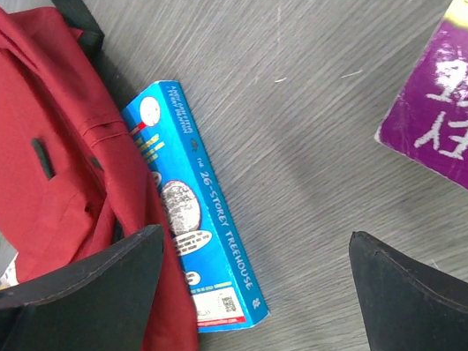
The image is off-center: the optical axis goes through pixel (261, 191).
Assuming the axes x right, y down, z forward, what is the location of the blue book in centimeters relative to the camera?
[-5.1, 2.1, 26.2]
